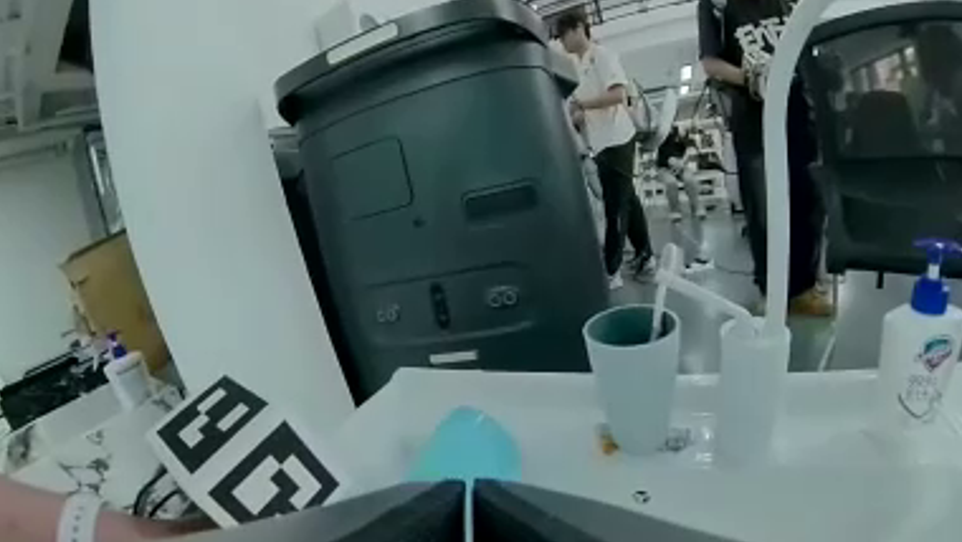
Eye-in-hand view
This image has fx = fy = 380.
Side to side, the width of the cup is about 0.07 meters.
